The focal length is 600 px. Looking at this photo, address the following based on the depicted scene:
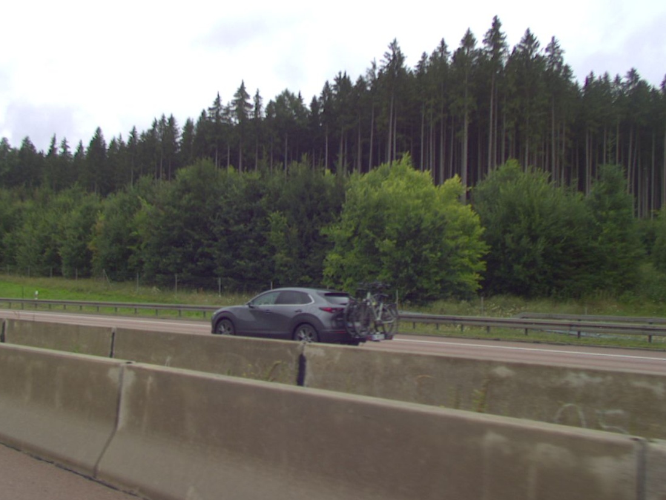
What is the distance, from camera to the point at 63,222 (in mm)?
67806

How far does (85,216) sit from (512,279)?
148 ft

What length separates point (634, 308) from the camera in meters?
41.6

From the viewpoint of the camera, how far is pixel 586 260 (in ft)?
142

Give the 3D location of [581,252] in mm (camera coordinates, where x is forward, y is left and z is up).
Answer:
(43222, -16971, -177)

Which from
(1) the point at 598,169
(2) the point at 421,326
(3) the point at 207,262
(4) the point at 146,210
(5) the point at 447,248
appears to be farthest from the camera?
(4) the point at 146,210

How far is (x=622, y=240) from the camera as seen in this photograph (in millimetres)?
45101

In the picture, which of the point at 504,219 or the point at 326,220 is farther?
the point at 326,220

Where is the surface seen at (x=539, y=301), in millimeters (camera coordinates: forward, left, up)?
(43064, -14188, -3473)

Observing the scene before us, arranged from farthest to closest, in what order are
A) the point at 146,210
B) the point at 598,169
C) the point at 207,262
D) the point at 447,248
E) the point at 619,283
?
the point at 146,210, the point at 207,262, the point at 598,169, the point at 619,283, the point at 447,248

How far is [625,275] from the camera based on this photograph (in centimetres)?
4363

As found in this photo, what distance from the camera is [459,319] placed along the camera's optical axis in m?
12.1

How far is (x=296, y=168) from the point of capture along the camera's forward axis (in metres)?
51.0

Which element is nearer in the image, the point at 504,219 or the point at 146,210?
the point at 504,219

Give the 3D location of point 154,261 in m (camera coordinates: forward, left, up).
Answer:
(51.94, 15.68, -0.97)

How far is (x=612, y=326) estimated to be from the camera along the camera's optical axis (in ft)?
63.3

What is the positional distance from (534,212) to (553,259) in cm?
347

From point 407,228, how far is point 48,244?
158ft

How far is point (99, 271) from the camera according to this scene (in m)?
59.2

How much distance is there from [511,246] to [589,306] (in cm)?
623

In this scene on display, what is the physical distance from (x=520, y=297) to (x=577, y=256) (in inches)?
185

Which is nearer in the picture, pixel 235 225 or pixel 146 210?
pixel 235 225

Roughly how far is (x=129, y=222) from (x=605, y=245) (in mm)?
41712
